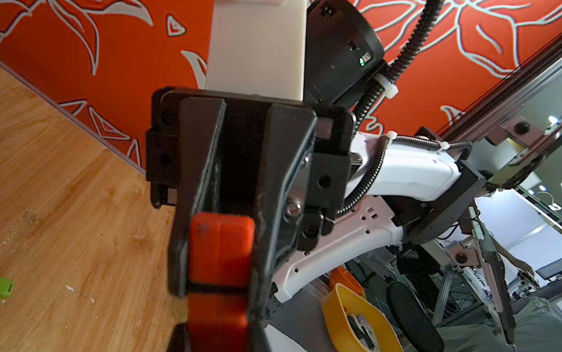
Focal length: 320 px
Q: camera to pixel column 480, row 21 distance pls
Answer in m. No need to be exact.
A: About 0.66 m.
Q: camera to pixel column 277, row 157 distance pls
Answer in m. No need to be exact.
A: About 0.12 m.
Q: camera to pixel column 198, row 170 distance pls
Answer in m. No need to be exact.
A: About 0.11 m.
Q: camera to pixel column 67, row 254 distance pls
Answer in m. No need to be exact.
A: About 0.40 m.
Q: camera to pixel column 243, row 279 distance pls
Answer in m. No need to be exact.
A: About 0.09 m.
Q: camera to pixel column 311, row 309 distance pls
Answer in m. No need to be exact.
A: About 0.82 m.
